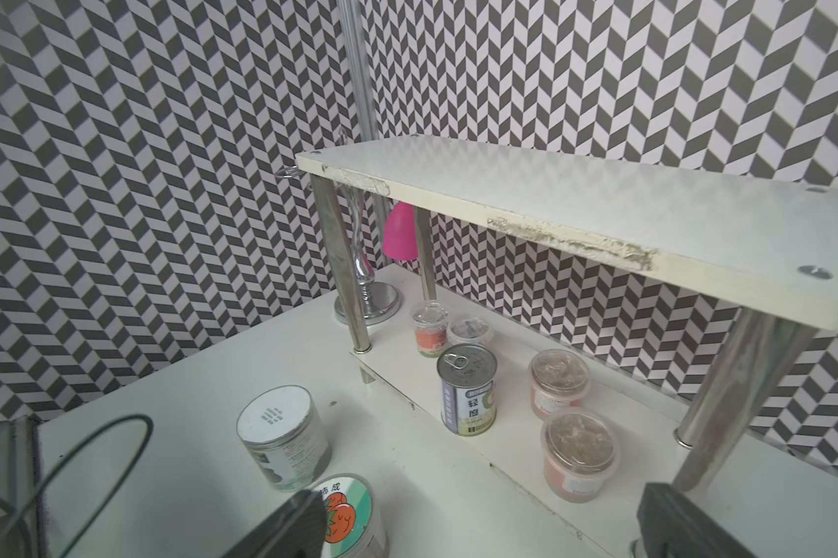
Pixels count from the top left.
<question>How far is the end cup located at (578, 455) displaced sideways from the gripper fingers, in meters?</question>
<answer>right 0.111</answer>
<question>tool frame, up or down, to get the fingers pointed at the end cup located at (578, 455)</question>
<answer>down</answer>
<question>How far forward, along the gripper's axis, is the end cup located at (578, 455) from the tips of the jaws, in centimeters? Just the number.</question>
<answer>17.0</answer>
